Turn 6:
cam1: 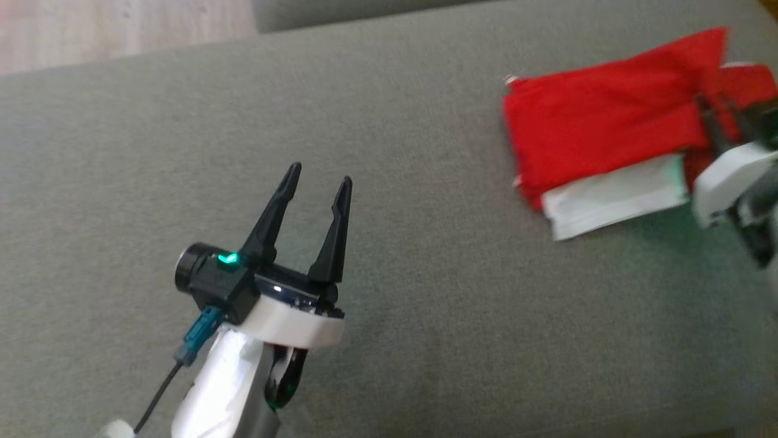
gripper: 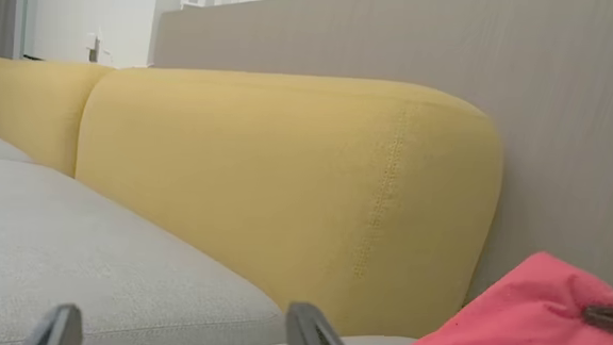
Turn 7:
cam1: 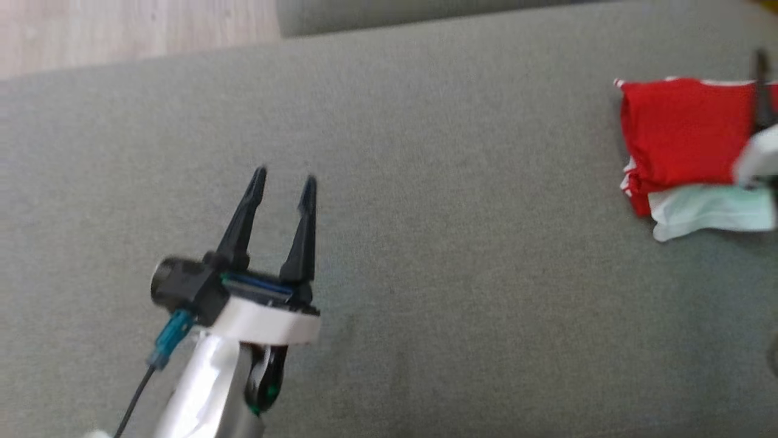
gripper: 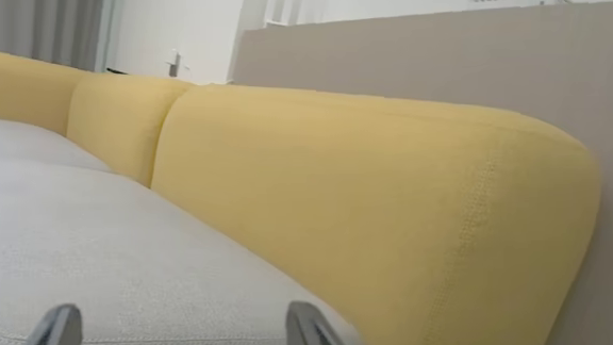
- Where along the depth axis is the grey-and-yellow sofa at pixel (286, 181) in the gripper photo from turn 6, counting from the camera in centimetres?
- 85.0cm
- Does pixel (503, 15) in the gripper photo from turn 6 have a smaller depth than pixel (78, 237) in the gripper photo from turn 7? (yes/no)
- no
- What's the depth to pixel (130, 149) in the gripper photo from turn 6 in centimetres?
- 125.4cm
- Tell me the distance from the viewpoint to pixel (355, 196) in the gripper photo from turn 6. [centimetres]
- 76.4cm
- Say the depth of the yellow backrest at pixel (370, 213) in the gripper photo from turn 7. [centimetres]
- 86.4cm
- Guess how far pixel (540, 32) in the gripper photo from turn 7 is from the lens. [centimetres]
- 107.5cm
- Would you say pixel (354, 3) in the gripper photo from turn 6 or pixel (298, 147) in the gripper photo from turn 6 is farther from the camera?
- pixel (354, 3) in the gripper photo from turn 6
